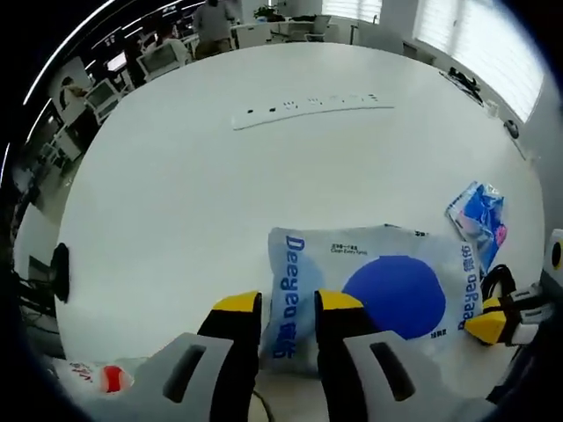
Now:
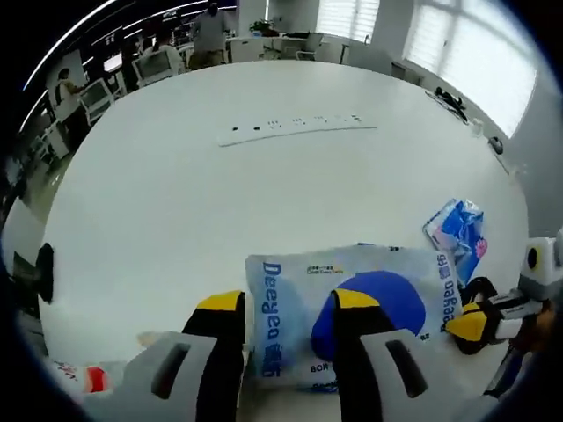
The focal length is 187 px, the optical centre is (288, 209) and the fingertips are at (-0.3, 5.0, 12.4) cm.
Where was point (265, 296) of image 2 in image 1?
[285, 271]
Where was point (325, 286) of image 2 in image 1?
[347, 266]
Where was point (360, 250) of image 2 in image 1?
[386, 232]
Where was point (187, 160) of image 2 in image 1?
[204, 145]
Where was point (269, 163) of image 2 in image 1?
[287, 144]
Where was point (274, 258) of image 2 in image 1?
[297, 232]
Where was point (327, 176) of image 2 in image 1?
[347, 155]
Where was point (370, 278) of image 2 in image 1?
[393, 263]
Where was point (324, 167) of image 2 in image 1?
[343, 147]
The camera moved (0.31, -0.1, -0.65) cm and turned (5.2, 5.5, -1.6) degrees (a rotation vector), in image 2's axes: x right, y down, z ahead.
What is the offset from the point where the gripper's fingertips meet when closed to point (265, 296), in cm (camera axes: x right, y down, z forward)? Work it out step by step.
Same point in image 1: (285, 271)
Lens distortion: small
Without the rotation = (285, 271) rotated by (-5.2, -5.5, 1.6) degrees = (264, 291)
Parallax in y = 291 - 296 = -5 px, too small to triangulate
Estimated depth: about 11.9 cm
Right of the camera: about -1.6 cm
Down from the camera: about 6.0 cm
Offset = (right, down, depth) - fingertips = (-1.6, 6.0, 11.9) - (-0.3, 5.0, 12.4) = (-1.3, 1.0, -0.5) cm
Between the fingers? yes
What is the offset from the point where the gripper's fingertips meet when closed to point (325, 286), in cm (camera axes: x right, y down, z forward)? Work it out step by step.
Same point in image 1: (347, 266)
Lens distortion: small
Without the rotation = (347, 266) rotated by (-5.2, -5.5, 1.6) degrees = (328, 285)
Parallax in x = 328 - 325 = 3 px, too small to triangulate
Estimated depth: about 13.4 cm
Right of the camera: about 2.9 cm
Down from the camera: about 5.9 cm
Offset = (right, down, depth) - fingertips = (2.9, 5.9, 13.4) - (-0.3, 5.0, 12.4) = (3.2, 0.9, 1.0) cm
Between the fingers? maybe
